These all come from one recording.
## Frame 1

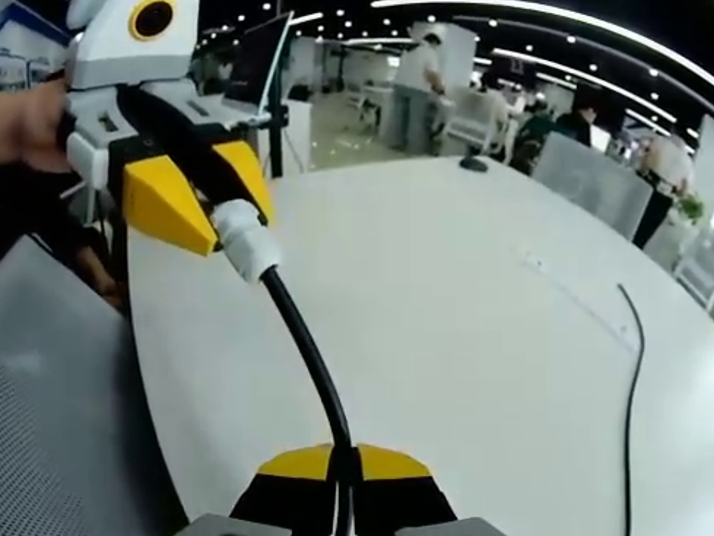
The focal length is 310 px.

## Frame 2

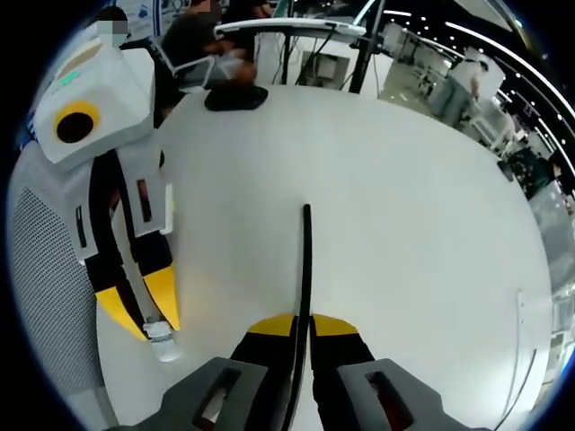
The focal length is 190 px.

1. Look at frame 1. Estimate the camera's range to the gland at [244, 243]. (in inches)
About 4 inches
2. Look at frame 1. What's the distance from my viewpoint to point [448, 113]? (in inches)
About 112 inches
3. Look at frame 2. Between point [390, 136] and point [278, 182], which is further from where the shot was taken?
Point [390, 136]
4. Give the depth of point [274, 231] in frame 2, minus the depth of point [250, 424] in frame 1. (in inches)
-3 inches
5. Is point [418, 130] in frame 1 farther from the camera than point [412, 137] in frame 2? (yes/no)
Yes
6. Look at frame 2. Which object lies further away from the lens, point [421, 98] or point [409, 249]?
Point [421, 98]
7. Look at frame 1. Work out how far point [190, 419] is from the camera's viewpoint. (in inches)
About 8 inches
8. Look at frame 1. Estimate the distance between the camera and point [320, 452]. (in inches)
About 3 inches
